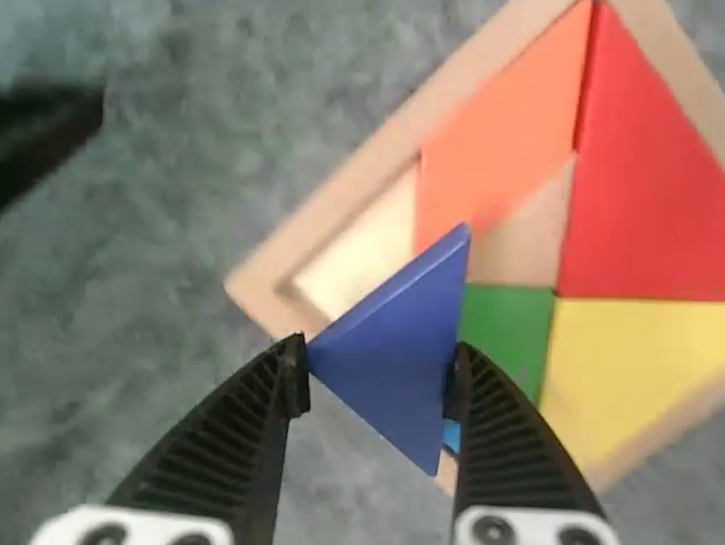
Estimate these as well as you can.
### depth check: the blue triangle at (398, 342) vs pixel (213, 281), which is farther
pixel (213, 281)

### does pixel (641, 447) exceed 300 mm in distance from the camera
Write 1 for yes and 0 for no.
0

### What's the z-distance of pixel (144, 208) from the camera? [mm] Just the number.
138

